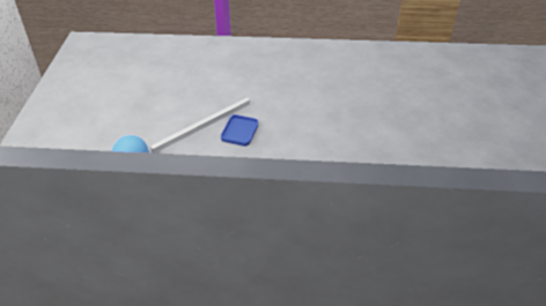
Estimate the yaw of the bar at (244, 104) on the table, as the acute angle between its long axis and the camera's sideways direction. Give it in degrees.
approximately 39 degrees
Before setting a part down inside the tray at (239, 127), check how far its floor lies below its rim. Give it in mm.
approximately 8 mm
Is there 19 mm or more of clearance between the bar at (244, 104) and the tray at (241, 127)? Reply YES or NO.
NO
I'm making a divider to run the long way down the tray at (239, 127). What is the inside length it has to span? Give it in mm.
approximately 68 mm
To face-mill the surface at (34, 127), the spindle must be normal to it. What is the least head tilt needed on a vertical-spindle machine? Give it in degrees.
approximately 0 degrees
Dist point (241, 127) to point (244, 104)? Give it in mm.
approximately 65 mm
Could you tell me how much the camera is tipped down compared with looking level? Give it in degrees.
approximately 45 degrees
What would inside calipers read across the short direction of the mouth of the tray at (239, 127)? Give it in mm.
approximately 54 mm
